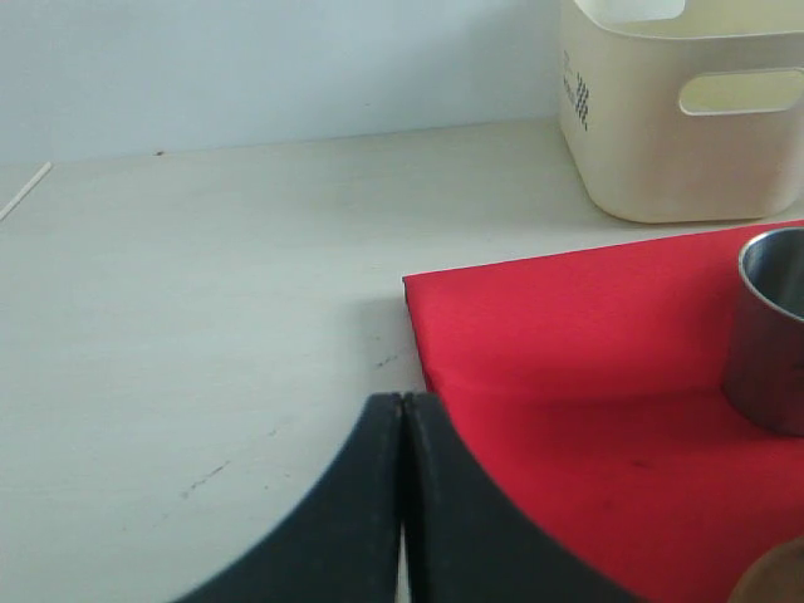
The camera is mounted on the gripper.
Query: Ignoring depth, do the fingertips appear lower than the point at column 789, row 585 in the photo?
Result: Nope.
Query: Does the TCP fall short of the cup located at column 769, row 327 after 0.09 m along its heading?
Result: Yep.
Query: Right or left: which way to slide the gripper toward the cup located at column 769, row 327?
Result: Right.
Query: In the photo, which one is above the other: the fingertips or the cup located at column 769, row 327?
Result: The cup located at column 769, row 327.
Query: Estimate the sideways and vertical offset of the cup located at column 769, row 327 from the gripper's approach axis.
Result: 0.165 m to the right, then 0.049 m down.
